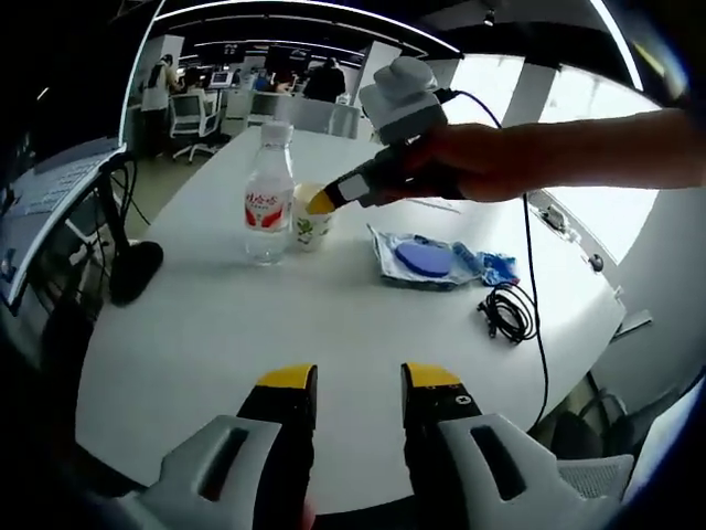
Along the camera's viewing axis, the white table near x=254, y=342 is 8 inches out.
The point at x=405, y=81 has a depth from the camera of 6 inches.
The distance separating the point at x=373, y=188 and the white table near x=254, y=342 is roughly 7 inches.
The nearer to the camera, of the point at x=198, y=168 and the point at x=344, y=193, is the point at x=344, y=193.
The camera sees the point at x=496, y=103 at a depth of 99 inches.
